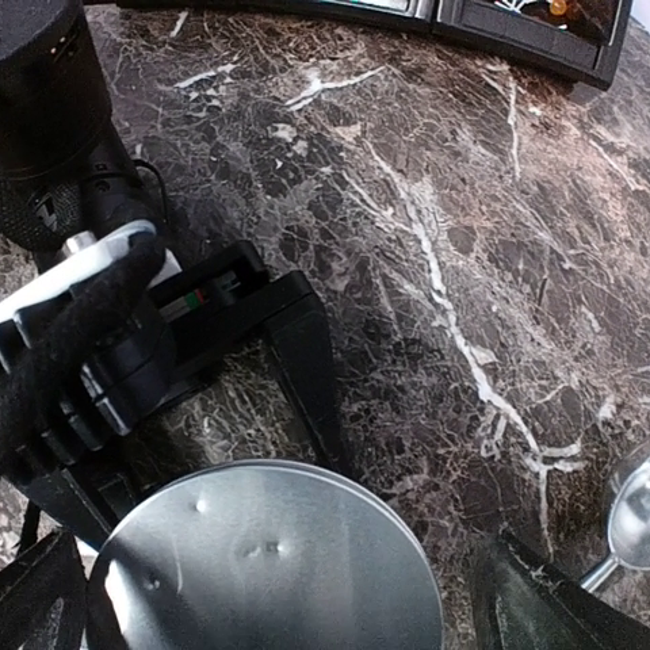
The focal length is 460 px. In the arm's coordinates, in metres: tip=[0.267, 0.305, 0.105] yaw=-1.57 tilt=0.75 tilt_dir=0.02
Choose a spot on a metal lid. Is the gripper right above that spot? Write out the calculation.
Metal lid: pixel (252, 554)
Where the gripper would land: (278, 561)
Error right in the image ≈ -0.005 m
Error up in the image ≈ 0.002 m
Image right, in the arm's axes = (cos(yaw), sin(yaw)) = (cos(-1.57), sin(-1.57)) = (0.001, -1.000)
Image up, in the arm's axes = (-sin(yaw), cos(yaw)) = (1.000, 0.001)
Move = error right × image right + error up × image up = -0.005 × (0.001, -1.000) + 0.002 × (1.000, 0.001) = (0.002, 0.005) m
Goal = tip + move = (0.267, 0.305) + (0.002, 0.005) = (0.269, 0.310) m
Length of the move = √(0.002² + 0.005²) = 0.005 m
Lined up (within 0.02 m)? 0.005 < 0.02, so yes
